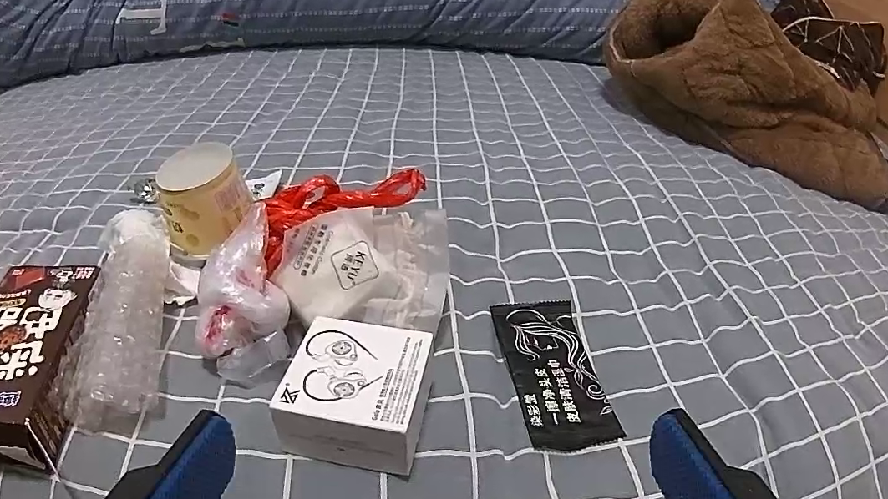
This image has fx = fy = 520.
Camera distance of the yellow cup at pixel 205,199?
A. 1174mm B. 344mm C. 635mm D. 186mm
B. 344mm
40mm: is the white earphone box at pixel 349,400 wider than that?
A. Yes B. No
A. Yes
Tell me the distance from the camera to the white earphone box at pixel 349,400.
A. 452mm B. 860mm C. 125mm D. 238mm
D. 238mm
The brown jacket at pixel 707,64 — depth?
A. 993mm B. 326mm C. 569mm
C. 569mm
